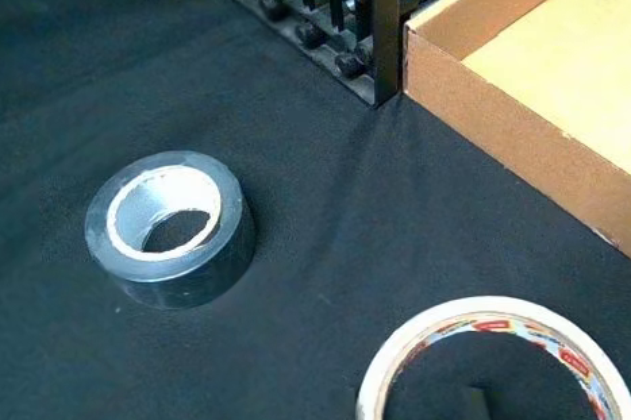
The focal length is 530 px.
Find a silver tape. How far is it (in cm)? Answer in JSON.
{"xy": [184, 280], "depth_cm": 18.7}
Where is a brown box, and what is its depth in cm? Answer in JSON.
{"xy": [603, 66], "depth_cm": 26.9}
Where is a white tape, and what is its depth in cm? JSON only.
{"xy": [546, 330], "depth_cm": 18.9}
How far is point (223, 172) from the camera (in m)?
0.206
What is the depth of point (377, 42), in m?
0.224
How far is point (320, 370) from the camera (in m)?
0.190
